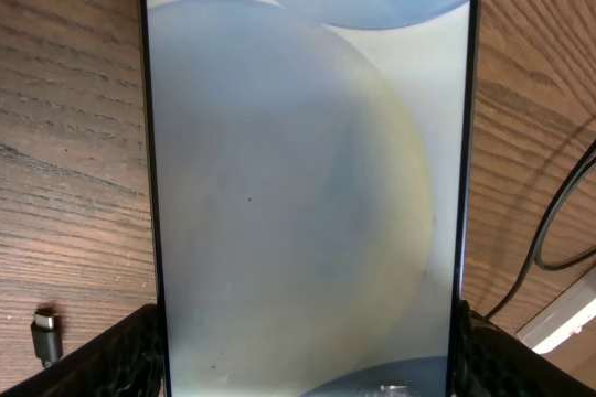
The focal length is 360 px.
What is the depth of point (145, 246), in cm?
16.3
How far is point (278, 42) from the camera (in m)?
0.08
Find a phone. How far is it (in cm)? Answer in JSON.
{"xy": [310, 92], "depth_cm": 7.9}
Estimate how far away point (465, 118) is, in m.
0.08
